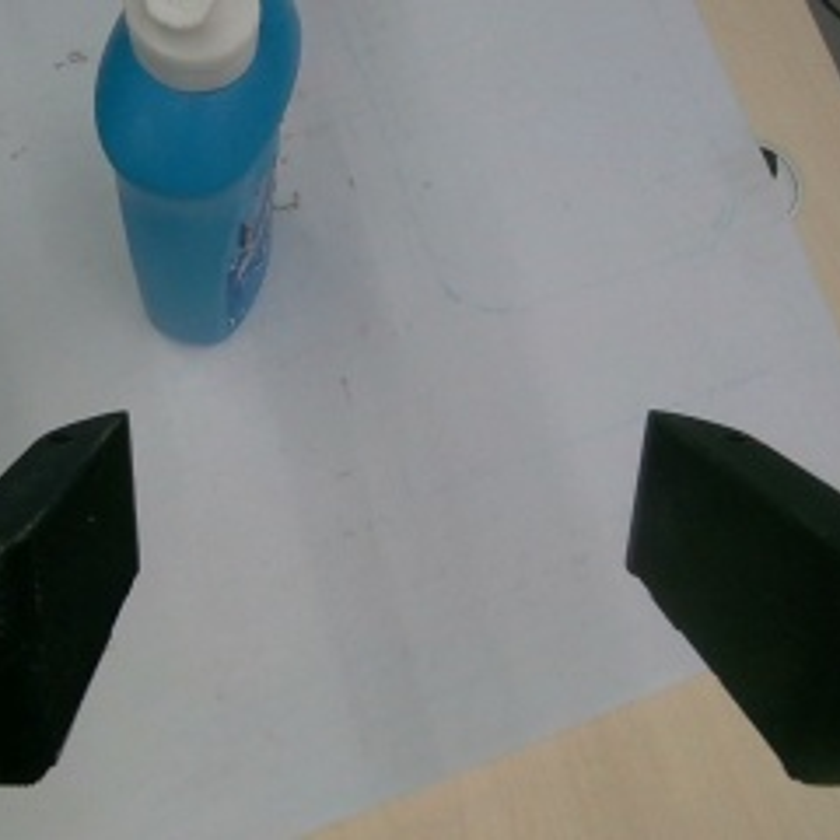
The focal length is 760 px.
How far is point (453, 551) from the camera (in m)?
0.361
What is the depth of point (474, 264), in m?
0.387
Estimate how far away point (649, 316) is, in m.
0.394
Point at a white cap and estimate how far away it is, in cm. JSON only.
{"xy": [194, 36], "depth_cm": 18.0}
